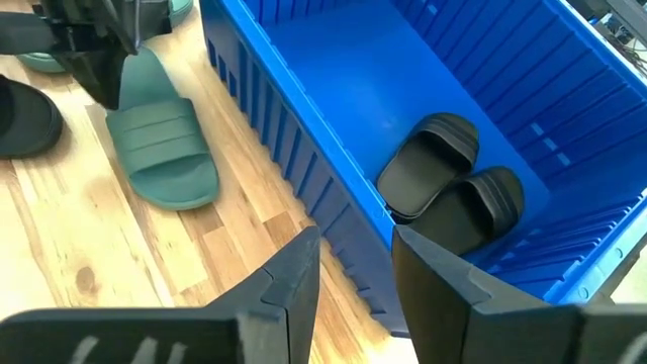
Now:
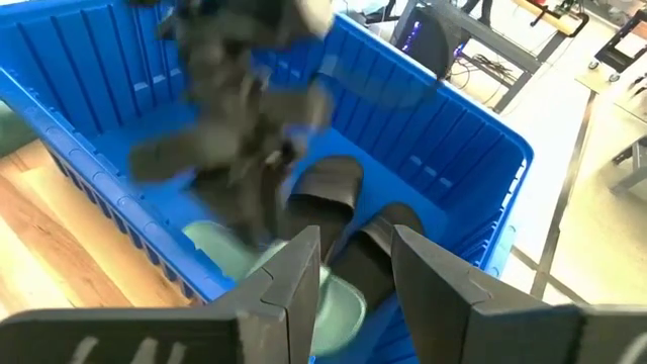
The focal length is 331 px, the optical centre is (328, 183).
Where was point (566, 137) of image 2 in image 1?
out of view
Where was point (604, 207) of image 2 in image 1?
out of view
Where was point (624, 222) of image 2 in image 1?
out of view
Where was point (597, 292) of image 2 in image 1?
out of view
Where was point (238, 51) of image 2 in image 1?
out of view
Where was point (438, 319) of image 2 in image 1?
on the gripper
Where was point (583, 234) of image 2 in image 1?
out of view
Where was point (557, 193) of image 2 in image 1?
out of view
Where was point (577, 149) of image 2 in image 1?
out of view
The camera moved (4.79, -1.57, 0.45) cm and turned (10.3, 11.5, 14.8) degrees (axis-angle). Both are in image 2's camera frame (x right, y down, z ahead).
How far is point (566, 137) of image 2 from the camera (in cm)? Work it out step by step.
In image 1: out of view, so can't triangulate
Depth by eye ≈ 350.5 cm
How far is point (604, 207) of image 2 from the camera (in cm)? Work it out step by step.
In image 1: out of view, so can't triangulate
Depth by eye ≈ 286.4 cm
